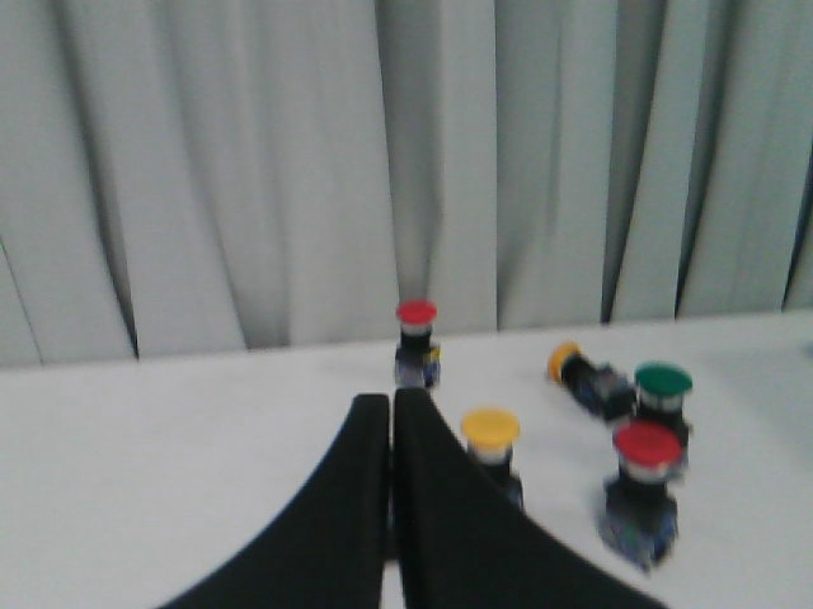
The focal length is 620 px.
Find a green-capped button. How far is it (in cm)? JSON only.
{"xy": [662, 379], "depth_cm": 43.4}
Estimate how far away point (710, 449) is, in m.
0.484
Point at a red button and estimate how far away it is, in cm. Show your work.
Location: (648, 444)
Edges: (615, 444), (678, 444)
Span in the image = 678 - 615 = 63 px
Actual span: about 3.5 cm
Depth = focal length * actual span / span in the image = 620 * 3.5 / 63 = 34.4 cm
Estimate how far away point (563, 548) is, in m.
0.069
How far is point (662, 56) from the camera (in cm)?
58.4
